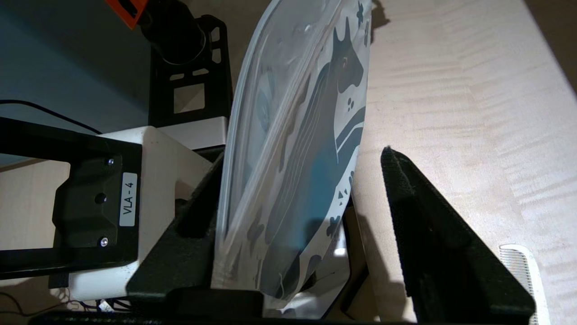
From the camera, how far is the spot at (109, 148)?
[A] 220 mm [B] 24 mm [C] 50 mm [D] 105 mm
[A] 220 mm

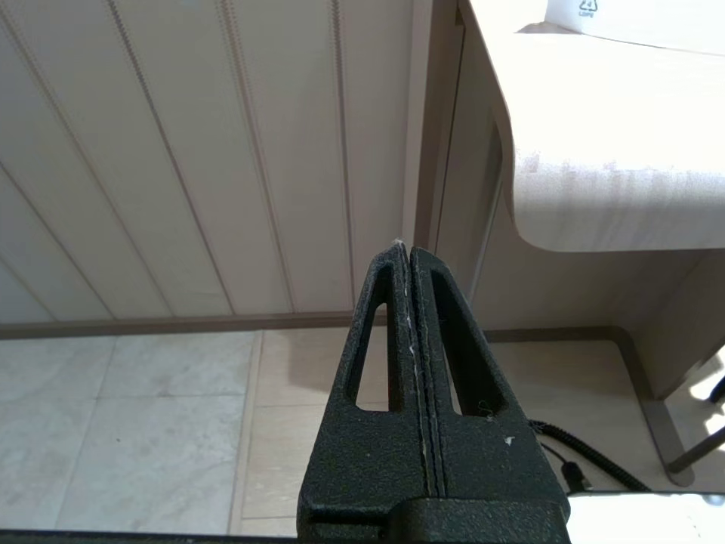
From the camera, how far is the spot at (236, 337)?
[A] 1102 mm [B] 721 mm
[A] 1102 mm

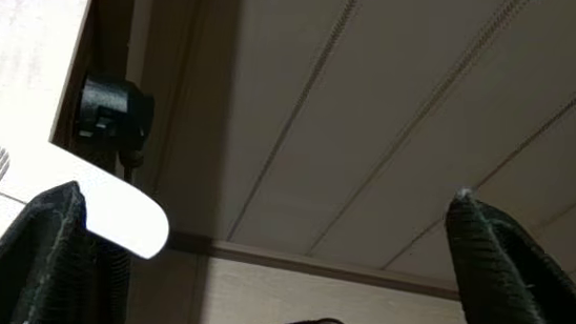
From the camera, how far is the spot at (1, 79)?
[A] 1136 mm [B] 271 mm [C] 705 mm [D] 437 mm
[B] 271 mm

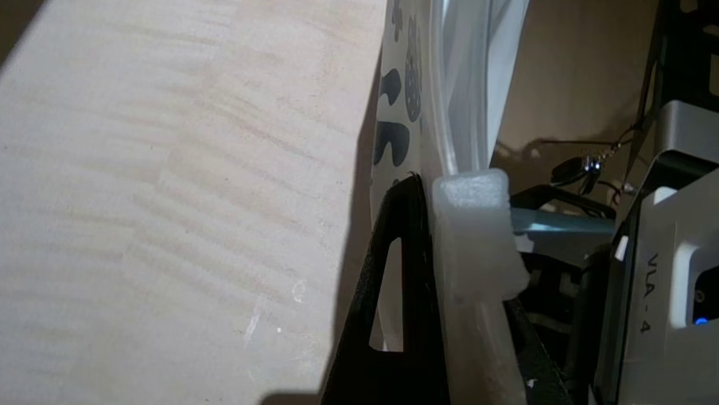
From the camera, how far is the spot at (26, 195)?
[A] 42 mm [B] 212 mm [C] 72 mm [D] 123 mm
[B] 212 mm

